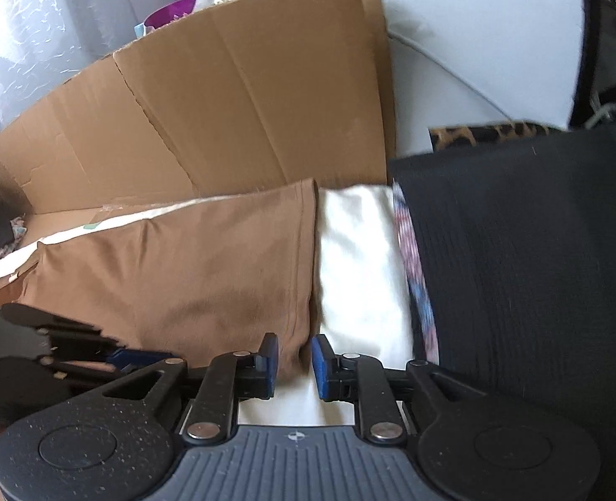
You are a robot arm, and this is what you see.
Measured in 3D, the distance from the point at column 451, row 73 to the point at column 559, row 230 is 7 inches.
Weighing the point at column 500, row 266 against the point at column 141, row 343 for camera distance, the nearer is the point at column 500, row 266.
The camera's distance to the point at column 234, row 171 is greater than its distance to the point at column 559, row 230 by 9 inches.
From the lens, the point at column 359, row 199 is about 11 inches away.
